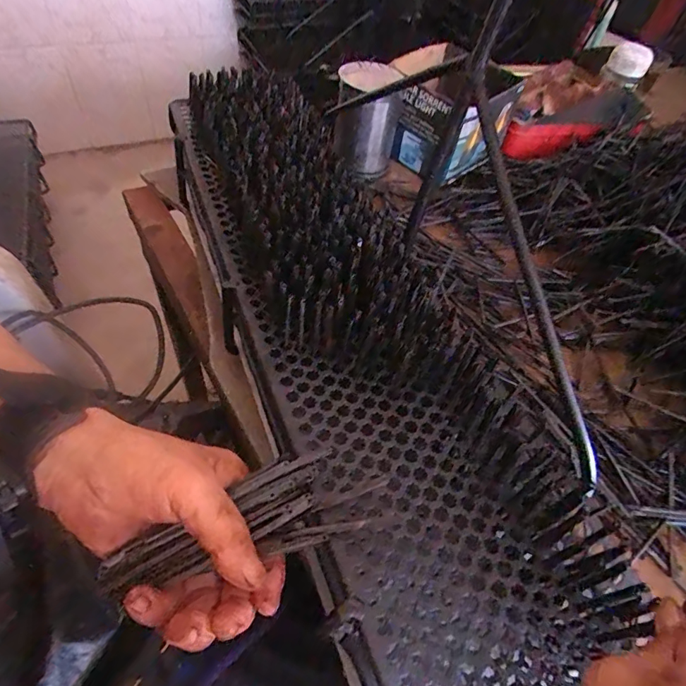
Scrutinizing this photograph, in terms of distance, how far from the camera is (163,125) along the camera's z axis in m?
1.455

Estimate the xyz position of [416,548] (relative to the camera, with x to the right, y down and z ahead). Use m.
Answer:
(0.038, 0.106, 0.234)

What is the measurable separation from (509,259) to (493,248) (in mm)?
27

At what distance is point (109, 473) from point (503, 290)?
0.403m

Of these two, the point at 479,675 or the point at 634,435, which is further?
the point at 634,435

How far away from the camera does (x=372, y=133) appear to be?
572 mm

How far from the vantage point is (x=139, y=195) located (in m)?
0.521

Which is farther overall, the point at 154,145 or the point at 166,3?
the point at 154,145

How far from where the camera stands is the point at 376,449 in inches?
10.55

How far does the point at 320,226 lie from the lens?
1.103 ft

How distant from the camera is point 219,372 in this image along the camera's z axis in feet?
1.278

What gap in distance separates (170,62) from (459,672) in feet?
5.499

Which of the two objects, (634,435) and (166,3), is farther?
(166,3)

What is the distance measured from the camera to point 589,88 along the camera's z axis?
0.772m

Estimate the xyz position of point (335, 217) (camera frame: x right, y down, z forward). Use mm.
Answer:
(-6, -95, 343)

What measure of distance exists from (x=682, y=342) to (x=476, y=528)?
1.111 feet

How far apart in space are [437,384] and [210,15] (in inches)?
58.81

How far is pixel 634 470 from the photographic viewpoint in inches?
14.48

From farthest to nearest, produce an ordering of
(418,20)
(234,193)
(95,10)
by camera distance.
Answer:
(418,20), (95,10), (234,193)

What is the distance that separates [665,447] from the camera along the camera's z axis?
391mm

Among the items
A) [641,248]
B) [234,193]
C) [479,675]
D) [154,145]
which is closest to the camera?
[479,675]

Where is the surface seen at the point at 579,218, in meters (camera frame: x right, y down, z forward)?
(0.286, -0.151, 0.550)

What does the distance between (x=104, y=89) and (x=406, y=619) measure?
65.20 inches
